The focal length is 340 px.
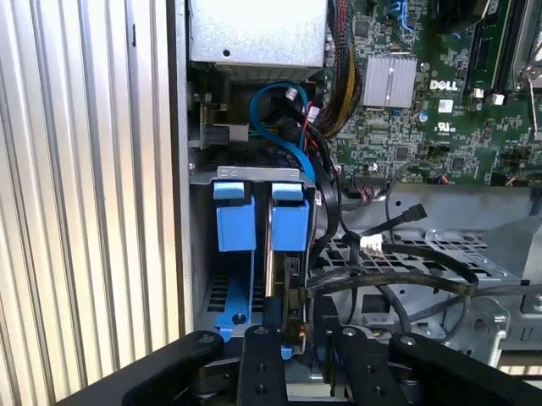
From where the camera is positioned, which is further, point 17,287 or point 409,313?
point 17,287

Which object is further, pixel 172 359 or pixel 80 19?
pixel 80 19

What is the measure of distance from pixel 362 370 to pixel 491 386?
0.030 m

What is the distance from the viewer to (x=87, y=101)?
309 mm

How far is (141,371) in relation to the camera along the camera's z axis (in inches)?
3.48

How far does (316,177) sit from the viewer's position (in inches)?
8.91

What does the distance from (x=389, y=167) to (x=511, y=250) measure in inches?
4.88

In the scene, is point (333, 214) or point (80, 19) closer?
point (333, 214)

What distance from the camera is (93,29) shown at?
29.4 centimetres

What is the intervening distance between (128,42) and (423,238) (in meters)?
0.346

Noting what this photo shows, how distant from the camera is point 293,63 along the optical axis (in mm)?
156

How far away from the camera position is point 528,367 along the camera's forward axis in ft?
0.959

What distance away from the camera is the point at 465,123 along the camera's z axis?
0.312m

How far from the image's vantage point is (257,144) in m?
0.239

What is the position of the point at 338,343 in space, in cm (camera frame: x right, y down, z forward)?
(2.1, 4.4, 10.7)

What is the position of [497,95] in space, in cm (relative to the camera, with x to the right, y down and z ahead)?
(19.8, -9.8, 29.0)

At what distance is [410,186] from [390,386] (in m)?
0.289

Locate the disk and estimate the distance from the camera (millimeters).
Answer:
(269, 255), 200 millimeters
